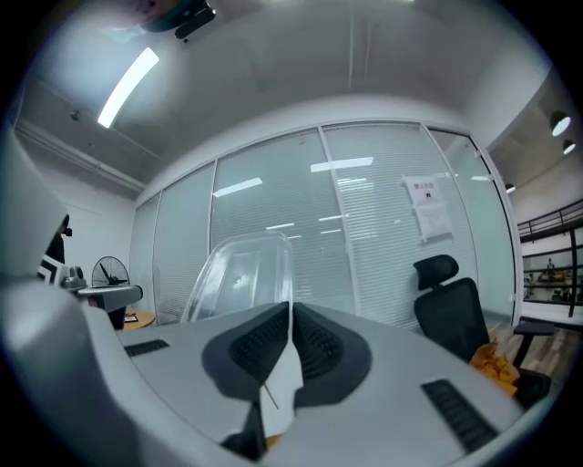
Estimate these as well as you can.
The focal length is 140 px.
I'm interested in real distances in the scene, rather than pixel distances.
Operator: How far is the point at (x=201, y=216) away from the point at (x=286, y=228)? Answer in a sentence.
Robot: That's roughly 85.6 centimeters.
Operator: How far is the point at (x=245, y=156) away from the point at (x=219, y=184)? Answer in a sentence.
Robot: That's roughly 37.0 centimeters.
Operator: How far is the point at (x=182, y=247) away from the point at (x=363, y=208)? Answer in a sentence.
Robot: That's roughly 163.0 centimeters.
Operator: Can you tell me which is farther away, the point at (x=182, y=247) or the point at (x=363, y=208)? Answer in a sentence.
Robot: The more distant is the point at (x=182, y=247).
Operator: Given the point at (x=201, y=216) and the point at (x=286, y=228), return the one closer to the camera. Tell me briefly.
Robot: The point at (x=286, y=228), it seems.
